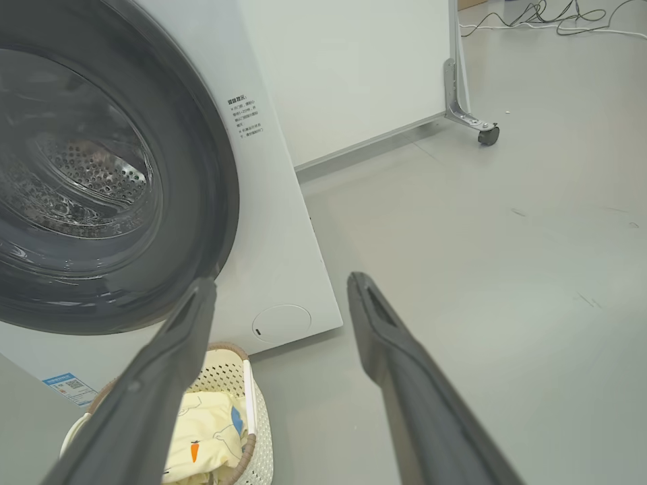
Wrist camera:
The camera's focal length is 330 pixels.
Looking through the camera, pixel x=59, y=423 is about 25 in away.
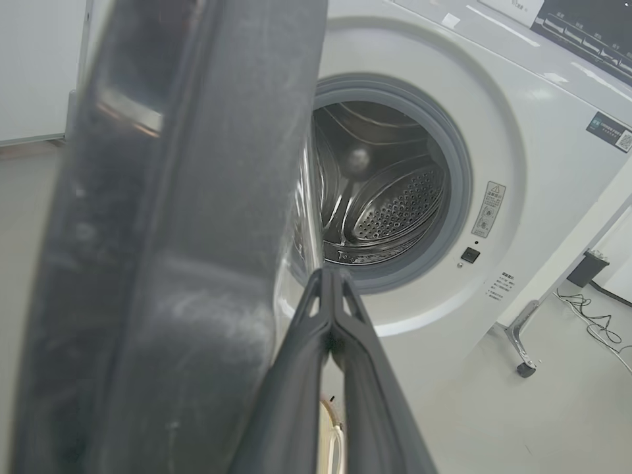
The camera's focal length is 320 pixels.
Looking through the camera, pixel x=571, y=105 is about 14 in away.
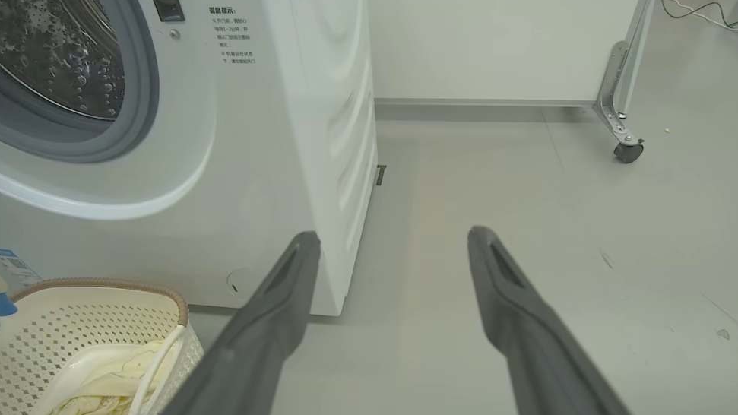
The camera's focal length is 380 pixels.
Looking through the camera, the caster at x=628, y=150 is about 31 in away.
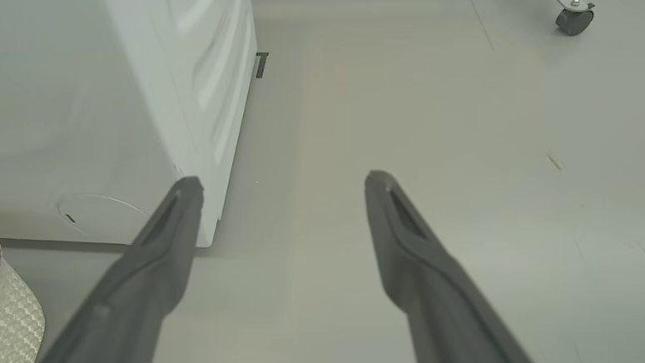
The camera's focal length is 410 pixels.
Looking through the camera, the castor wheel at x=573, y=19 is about 29 in away.
